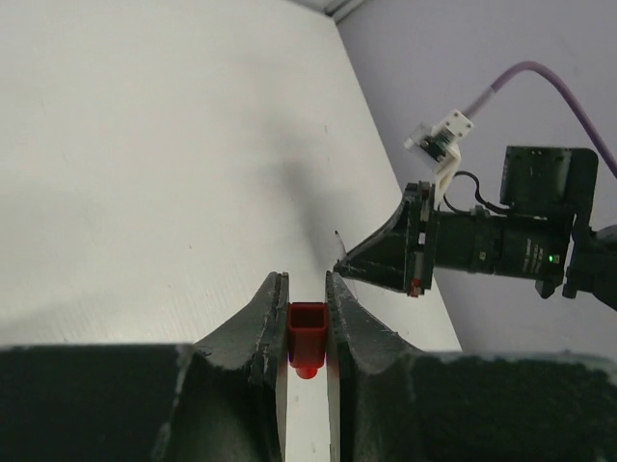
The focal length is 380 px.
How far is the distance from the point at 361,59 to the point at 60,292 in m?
0.626

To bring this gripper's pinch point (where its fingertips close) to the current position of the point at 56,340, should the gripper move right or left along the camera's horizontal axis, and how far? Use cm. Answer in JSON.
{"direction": "left", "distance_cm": 15.1}

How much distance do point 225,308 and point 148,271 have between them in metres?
0.072

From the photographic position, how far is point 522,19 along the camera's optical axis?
54.1 cm

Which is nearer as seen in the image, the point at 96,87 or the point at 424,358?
the point at 424,358

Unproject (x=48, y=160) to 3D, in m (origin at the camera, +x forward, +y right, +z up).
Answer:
(0.248, -0.173, 0.050)

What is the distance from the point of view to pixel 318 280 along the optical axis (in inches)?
16.57

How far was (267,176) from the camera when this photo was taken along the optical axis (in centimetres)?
40.7

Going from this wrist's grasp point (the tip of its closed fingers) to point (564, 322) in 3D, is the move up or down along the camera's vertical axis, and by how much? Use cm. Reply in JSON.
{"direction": "down", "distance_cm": 12.7}

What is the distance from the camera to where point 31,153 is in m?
0.242

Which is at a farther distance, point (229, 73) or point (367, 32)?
point (367, 32)

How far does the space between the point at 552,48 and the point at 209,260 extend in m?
0.558

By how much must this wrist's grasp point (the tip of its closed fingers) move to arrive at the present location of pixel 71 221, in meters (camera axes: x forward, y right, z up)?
(0.099, -0.157, 0.027)

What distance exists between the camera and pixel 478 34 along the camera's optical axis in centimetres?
57.6

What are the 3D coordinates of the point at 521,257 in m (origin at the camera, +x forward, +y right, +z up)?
(0.324, 0.183, -0.020)

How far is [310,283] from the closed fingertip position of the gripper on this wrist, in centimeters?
26.3

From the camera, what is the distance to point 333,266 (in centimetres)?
44.8

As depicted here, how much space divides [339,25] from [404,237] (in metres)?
0.502

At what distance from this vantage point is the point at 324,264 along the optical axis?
437mm

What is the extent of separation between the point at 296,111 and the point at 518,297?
1.601 ft

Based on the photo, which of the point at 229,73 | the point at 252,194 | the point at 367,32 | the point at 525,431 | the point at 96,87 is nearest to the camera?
the point at 525,431

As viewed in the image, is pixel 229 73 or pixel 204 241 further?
pixel 229 73

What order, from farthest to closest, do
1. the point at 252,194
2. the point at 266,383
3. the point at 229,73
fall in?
the point at 229,73 → the point at 252,194 → the point at 266,383

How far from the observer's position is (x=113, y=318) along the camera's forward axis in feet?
0.824

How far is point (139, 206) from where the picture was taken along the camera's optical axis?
0.944ft

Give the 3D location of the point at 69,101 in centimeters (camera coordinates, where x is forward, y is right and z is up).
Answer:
(27.0, -17.3, 9.7)

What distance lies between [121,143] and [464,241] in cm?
29.8
